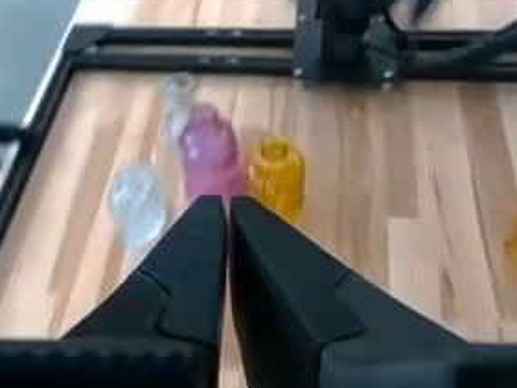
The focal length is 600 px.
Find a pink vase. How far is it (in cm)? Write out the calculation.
Pixel: (212, 162)
Opposite edges: (180, 157), (237, 150)
Size in the image = √((237 - 180)² + (157 - 150)²) = 57 px
Physical size ≈ 5.8 cm
Distance from the camera = focal length × physical size / size in the image = 600 × 5.8 / 57 = 61.1 cm
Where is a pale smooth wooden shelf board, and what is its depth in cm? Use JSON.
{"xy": [433, 153], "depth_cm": 66.0}
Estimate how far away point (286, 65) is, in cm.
77.3
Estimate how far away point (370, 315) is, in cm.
6.3
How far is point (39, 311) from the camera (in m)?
0.599
